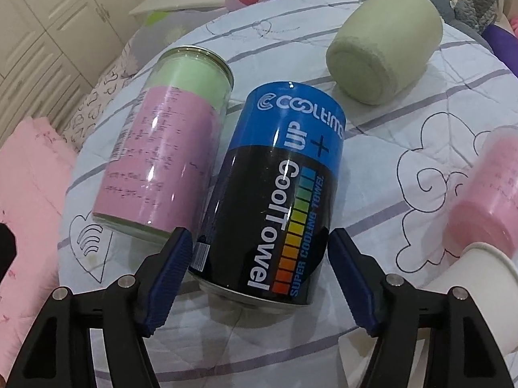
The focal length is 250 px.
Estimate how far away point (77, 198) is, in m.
0.20
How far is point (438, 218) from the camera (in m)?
0.13
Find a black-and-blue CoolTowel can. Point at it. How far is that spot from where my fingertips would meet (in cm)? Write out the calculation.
Where the fingertips would meet: pixel (260, 238), depth ~ 12.9 cm
Black-and-blue CoolTowel can: pixel (259, 248), depth ~ 9.8 cm
Forward = object depth - fingertip depth = 9.8 - 12.9 = -3.1 cm
Right of the fingertips ~ -0.1 cm
Down from the fingertips ~ -0.4 cm
Straight-line distance = sqrt(forward**2 + right**2 + down**2) = sqrt((-3.1)**2 + (-0.1)**2 + (-0.4)**2) = 3.1 cm
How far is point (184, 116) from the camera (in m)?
0.14
